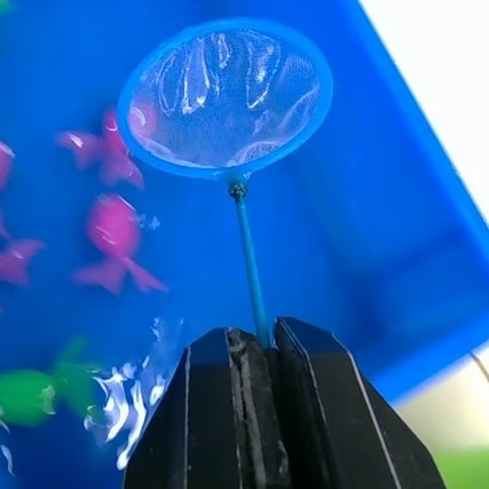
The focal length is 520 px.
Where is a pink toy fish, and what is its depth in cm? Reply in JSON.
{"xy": [112, 231], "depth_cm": 20.2}
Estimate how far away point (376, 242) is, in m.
0.216
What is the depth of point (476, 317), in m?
0.179
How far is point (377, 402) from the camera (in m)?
0.067
